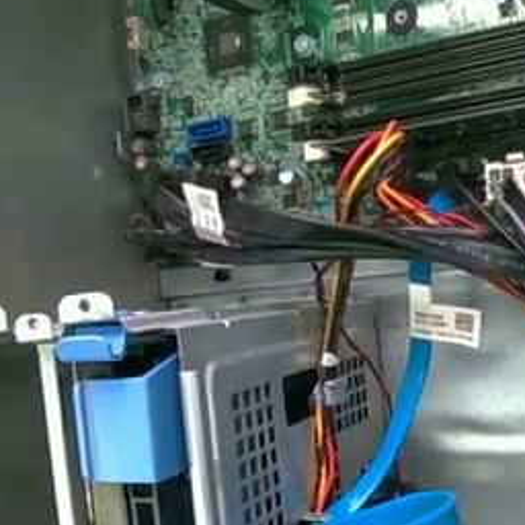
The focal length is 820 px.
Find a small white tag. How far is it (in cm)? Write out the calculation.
Position in the image: (206, 212)
Opposite edges: (198, 187), (214, 243)
Span in the image = √((214 − 198)² + (243 − 187)²) = 58 px
Actual span ≈ 1.9 cm
Distance from the camera = focal length × actual span ÷ span in the image = 820 × 1.9 ÷ 58 = 26.9 cm
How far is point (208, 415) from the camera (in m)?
0.210
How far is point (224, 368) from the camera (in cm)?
21.6
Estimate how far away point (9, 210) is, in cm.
27.4
